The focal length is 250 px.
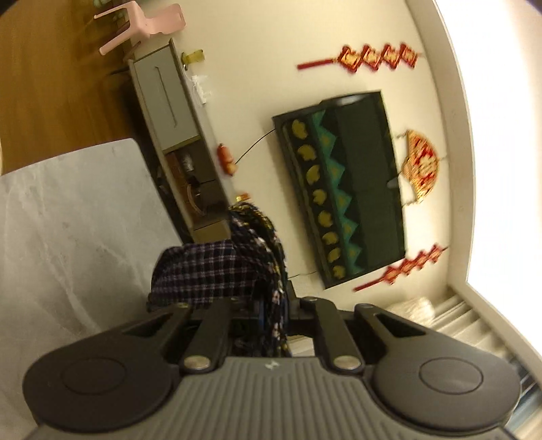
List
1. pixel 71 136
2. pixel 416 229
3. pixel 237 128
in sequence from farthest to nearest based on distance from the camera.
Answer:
1. pixel 416 229
2. pixel 237 128
3. pixel 71 136

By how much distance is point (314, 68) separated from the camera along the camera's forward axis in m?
1.415

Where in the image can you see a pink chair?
(146, 24)

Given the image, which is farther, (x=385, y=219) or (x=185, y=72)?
(x=385, y=219)

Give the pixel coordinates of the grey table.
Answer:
[68, 220]

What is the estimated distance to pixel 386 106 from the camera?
1559mm

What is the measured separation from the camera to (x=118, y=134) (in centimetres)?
110.4

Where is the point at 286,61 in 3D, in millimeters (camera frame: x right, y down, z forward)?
(89, -1087, 1379)

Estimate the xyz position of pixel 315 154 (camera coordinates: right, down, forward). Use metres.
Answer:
(0.276, -0.485, 1.568)

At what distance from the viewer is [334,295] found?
2158 mm

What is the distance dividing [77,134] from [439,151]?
2.465m

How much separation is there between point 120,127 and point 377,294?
2463mm

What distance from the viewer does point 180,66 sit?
1085 mm

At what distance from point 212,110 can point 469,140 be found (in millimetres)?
1944

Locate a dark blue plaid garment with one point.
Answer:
[216, 267]

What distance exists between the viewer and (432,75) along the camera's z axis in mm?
1475

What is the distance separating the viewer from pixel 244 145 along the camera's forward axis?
5.218 feet

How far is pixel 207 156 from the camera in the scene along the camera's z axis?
52.70 inches

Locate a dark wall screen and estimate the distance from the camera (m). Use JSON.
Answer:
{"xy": [356, 189], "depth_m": 1.685}

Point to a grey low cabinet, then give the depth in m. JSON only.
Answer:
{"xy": [166, 98], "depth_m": 1.142}

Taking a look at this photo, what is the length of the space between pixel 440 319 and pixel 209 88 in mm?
2956

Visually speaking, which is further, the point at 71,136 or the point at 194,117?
the point at 194,117
